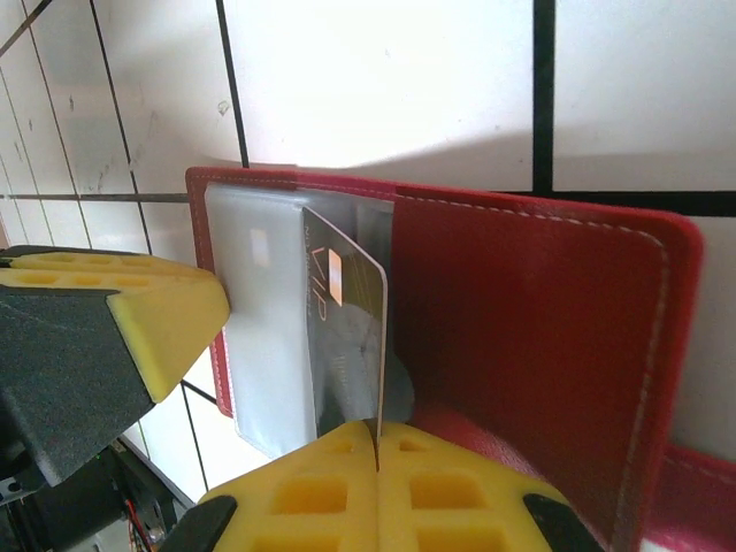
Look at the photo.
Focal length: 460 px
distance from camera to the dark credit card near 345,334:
10.6cm
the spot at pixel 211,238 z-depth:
15.9cm
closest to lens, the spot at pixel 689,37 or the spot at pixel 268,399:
The spot at pixel 689,37
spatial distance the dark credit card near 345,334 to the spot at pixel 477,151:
5.0cm
